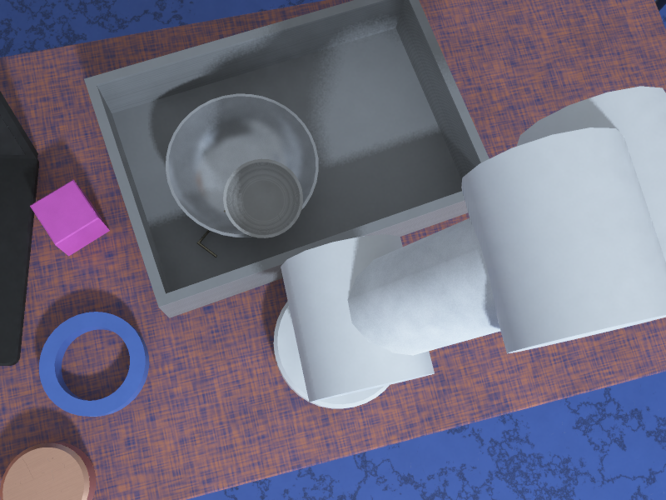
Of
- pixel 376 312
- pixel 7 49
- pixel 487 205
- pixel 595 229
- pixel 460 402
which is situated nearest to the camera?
pixel 595 229

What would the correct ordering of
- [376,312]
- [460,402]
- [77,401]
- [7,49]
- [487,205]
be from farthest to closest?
[7,49]
[460,402]
[77,401]
[376,312]
[487,205]

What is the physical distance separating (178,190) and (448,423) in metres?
0.39

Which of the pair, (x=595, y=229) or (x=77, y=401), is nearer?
(x=595, y=229)

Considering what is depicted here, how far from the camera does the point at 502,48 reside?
2.891 ft

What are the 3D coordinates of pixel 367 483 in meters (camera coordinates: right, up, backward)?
(0.066, -0.446, -1.344)

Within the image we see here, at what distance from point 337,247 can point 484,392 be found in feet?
1.05

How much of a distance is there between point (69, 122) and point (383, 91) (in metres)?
0.37

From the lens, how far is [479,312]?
46.4 centimetres

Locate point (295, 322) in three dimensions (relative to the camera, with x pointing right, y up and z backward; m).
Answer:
(-0.030, -0.059, -0.577)

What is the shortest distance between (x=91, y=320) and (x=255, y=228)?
19.7cm

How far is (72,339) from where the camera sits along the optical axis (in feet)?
2.45

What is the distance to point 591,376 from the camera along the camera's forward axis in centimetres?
79.2

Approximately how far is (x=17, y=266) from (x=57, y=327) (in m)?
0.09

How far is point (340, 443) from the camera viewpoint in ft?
2.47

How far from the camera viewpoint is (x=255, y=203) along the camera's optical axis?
0.75 meters

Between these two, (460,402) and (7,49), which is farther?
(7,49)

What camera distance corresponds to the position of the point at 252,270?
0.71 metres

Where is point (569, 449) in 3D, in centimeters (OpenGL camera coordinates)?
(46.7, -39.4, -139.1)

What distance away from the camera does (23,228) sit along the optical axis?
2.516 ft

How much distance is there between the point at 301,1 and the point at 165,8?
0.30 metres

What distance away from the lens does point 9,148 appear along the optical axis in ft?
2.51

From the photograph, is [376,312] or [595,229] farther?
[376,312]
